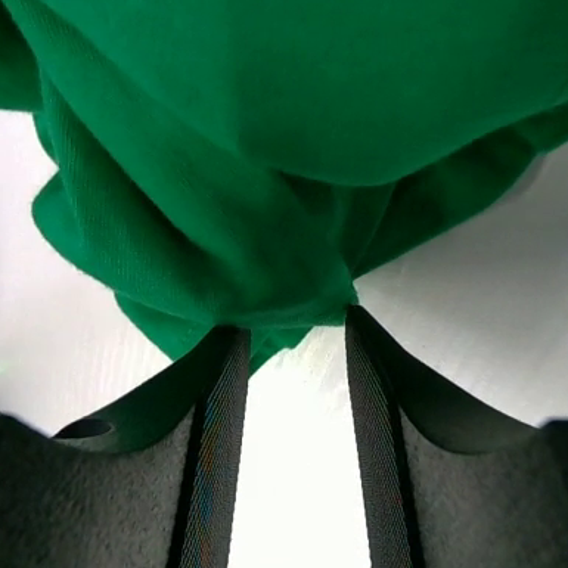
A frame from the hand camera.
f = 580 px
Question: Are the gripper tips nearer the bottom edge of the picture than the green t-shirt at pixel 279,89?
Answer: Yes.

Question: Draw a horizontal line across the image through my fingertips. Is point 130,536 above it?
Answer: No.

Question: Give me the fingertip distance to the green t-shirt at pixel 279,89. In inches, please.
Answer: 3.5 inches.

